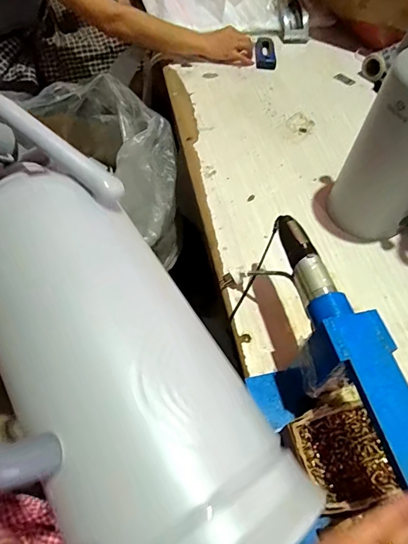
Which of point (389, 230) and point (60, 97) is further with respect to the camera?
point (60, 97)

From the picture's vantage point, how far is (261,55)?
1038 millimetres

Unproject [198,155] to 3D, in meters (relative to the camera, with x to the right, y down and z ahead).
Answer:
(-0.011, -0.249, 0.823)

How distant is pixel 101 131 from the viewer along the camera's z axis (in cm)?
112.2

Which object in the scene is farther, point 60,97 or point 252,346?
point 60,97

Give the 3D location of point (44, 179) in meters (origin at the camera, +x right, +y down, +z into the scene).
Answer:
(-0.136, -0.078, 0.327)

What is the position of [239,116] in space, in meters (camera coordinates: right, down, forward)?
(0.084, -0.368, 0.912)

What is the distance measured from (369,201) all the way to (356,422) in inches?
15.16

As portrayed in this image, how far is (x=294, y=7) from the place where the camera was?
111.9 cm

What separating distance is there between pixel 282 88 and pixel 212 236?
0.523 metres

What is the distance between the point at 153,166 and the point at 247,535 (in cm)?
81.1

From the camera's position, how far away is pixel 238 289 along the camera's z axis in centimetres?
65.1

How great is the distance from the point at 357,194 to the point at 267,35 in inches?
26.30

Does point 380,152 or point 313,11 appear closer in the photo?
point 380,152

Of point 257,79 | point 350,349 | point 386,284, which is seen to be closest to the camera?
point 350,349

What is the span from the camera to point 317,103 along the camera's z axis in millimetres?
951

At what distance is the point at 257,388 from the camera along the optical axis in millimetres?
554

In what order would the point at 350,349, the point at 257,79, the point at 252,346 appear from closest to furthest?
the point at 350,349 < the point at 252,346 < the point at 257,79

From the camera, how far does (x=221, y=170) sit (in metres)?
0.806

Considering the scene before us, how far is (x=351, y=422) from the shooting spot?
0.506 meters

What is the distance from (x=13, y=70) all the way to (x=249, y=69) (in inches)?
24.77

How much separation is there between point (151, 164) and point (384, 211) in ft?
1.687

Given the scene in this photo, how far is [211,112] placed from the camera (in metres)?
0.916
